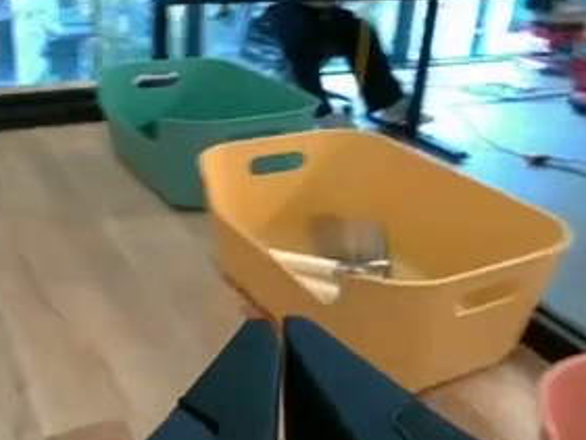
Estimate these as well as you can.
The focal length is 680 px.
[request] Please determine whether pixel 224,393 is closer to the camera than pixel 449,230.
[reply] yes
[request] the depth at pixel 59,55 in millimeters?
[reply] It's 3378 millimetres away.
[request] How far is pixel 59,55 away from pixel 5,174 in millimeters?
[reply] Just about 3067 millimetres.
